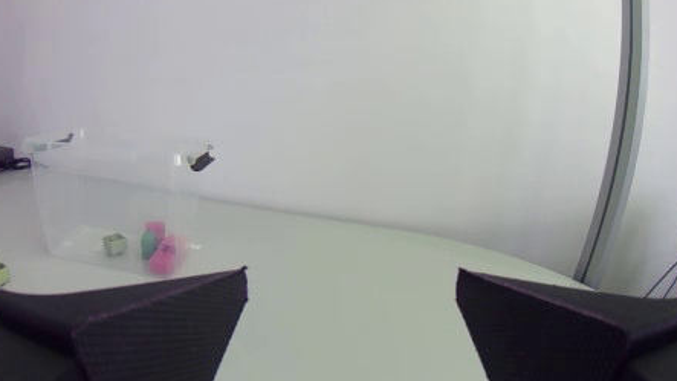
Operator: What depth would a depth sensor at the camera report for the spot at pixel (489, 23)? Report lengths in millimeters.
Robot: roughly 704 mm
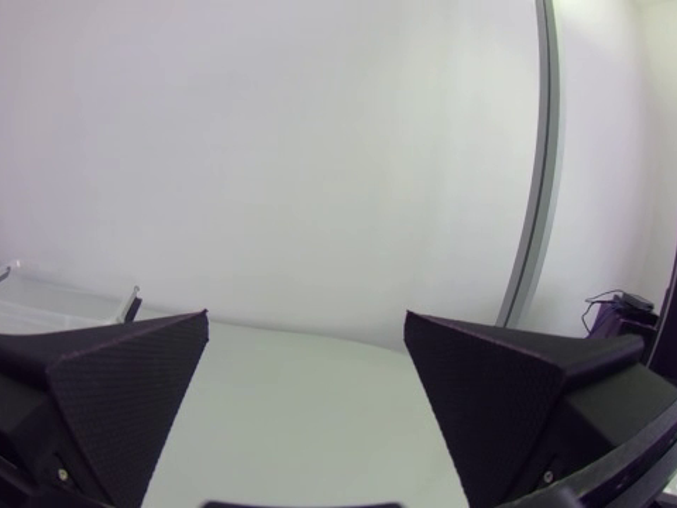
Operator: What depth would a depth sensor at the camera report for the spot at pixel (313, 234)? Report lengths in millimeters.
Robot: roughly 764 mm
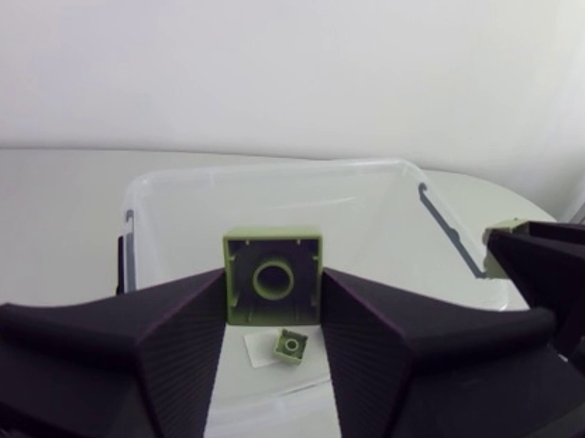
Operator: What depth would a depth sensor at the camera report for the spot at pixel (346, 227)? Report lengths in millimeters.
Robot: roughly 349 mm
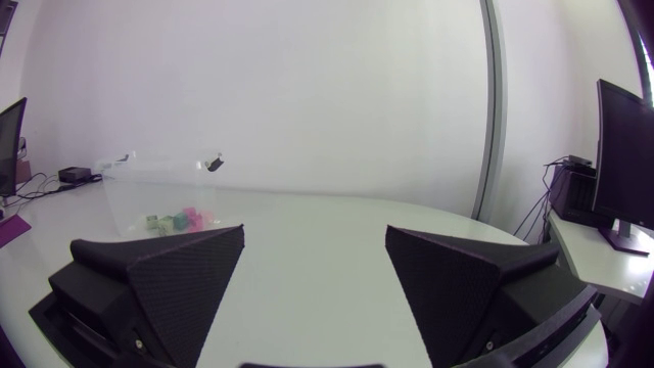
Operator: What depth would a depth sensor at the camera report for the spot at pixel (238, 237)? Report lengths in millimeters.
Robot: roughly 93 mm
